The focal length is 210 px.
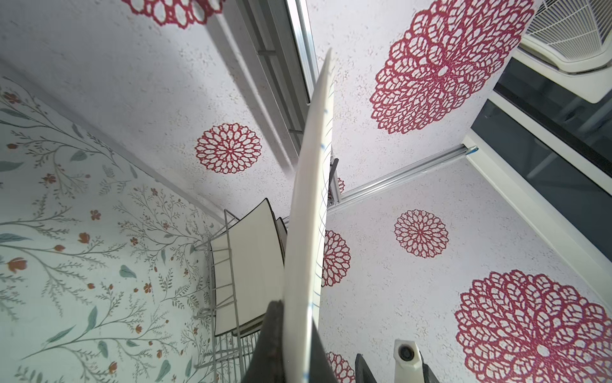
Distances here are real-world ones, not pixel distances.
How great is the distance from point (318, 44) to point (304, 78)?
0.203 feet

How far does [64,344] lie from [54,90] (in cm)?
36.1

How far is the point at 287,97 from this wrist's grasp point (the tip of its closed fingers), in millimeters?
319

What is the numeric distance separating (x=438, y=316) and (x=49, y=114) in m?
1.019

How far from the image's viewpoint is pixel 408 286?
2.370 feet

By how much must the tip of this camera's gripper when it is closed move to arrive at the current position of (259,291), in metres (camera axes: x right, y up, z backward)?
(-0.055, -0.138, -0.334)

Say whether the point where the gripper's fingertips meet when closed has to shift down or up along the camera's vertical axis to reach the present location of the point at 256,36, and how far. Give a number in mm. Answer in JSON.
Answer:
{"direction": "up", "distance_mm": 244}

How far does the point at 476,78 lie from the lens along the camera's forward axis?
592 mm

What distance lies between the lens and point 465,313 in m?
0.647

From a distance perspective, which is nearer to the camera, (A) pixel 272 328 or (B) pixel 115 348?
(A) pixel 272 328

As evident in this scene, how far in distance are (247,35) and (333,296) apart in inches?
30.50

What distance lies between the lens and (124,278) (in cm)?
34.7

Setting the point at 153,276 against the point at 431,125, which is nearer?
the point at 153,276

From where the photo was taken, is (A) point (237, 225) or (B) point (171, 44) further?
(A) point (237, 225)

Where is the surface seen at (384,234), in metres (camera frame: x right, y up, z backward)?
(0.372, -0.158, -0.820)

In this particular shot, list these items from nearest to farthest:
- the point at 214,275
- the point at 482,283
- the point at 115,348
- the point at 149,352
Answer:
the point at 115,348 < the point at 149,352 < the point at 214,275 < the point at 482,283

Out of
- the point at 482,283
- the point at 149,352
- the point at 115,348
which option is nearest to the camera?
the point at 115,348

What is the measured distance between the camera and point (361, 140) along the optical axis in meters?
0.669

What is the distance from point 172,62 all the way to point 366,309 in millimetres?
837

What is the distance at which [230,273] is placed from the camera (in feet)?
1.632

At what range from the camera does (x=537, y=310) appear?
1.984ft

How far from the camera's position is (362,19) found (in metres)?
0.402

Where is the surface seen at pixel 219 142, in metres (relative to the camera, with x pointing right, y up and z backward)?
(-0.173, 0.112, -0.544)

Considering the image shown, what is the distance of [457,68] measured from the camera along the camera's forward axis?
0.546 metres

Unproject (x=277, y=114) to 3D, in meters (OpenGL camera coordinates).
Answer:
(-0.025, 0.174, -0.524)

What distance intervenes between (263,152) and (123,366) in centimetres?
48.1

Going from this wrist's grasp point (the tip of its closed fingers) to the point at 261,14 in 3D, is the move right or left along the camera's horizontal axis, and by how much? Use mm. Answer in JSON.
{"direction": "left", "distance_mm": 32}
